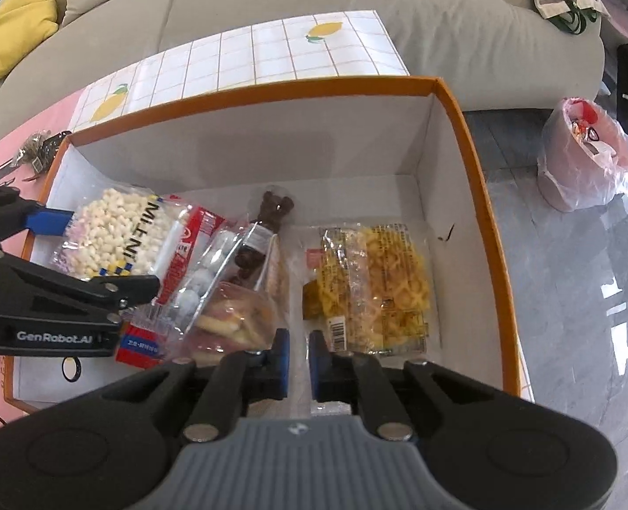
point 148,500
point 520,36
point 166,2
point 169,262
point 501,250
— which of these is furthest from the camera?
point 166,2

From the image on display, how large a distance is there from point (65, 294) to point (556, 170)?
2.716 feet

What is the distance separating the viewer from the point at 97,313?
0.383 ft

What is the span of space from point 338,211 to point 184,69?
1.081ft

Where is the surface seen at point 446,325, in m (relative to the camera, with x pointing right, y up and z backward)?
(0.090, -0.047, -0.207)

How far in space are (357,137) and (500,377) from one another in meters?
0.193

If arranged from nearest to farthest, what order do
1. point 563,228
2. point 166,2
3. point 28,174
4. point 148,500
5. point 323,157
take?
1. point 148,500
2. point 323,157
3. point 28,174
4. point 166,2
5. point 563,228

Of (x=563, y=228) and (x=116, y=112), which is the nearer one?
(x=116, y=112)

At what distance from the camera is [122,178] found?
271 mm

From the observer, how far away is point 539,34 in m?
0.455

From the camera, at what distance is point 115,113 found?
379 millimetres

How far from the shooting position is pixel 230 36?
1.371 feet

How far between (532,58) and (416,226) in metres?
0.602

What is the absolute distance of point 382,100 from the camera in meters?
0.204

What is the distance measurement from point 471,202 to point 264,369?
144 mm

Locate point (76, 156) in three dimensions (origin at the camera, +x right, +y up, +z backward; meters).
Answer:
(-0.203, 0.086, -0.221)

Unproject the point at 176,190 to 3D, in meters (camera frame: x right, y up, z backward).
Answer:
(-0.134, 0.064, -0.300)

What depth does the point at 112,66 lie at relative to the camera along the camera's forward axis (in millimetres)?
455

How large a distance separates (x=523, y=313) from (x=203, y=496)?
781 millimetres

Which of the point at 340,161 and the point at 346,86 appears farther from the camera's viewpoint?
the point at 340,161

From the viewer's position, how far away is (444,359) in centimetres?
20.9

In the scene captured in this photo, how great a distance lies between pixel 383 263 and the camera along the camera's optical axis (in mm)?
219

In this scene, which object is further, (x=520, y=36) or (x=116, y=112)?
(x=520, y=36)
